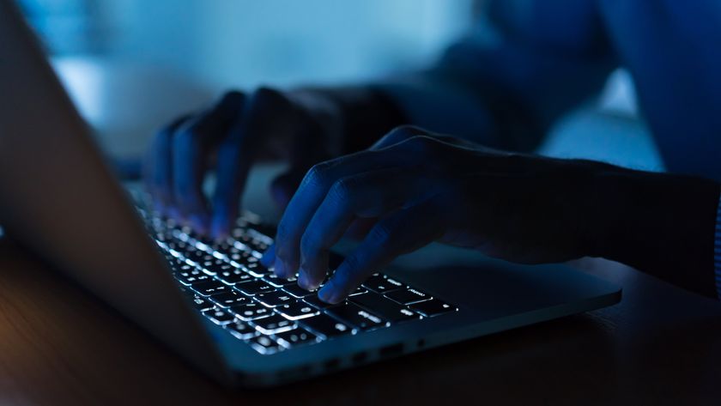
the laptop keyboard at column 272, row 296 range from camera (inches) ... 29.8
